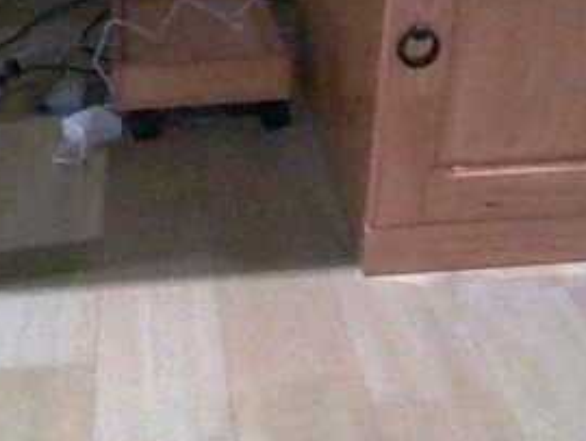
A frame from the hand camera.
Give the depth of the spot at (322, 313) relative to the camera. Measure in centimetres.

93.5 centimetres

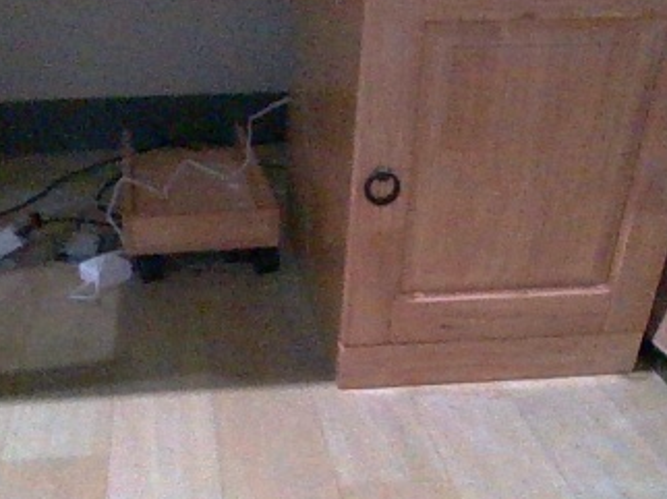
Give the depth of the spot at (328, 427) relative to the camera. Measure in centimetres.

100.5 centimetres

